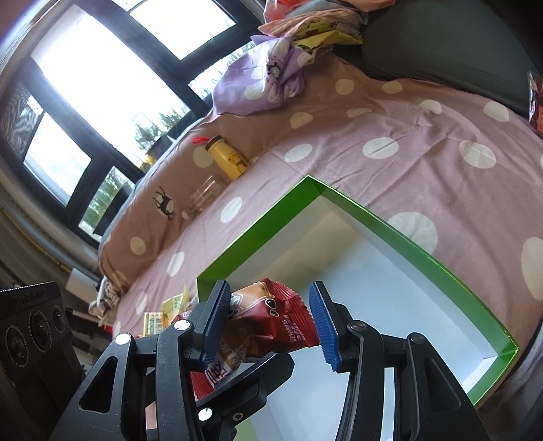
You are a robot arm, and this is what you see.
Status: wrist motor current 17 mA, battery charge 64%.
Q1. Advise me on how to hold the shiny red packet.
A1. Grip it gently to avoid tearing it.

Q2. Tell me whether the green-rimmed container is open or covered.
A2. The green-rimmed container is open at the top.

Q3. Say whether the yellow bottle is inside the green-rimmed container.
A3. No, the yellow bottle is on the spotted cloth.

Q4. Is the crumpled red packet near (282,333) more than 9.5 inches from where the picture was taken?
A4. no

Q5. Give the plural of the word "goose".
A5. Geese

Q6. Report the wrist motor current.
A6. 17 mA

